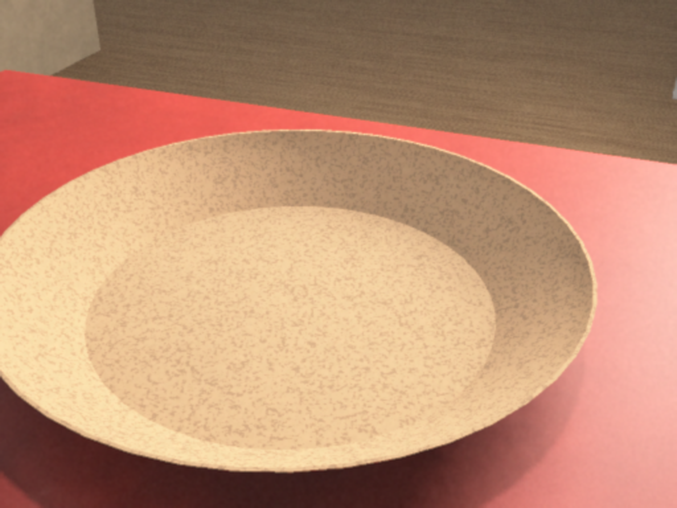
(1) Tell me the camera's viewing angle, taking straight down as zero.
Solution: 58 deg
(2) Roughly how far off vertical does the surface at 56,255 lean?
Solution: 52 deg
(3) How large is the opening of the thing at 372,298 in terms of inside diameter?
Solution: 27.6 cm
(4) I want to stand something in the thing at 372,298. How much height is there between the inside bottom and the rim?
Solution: 3.2 cm
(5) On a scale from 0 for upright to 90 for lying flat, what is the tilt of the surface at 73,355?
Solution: 55 deg
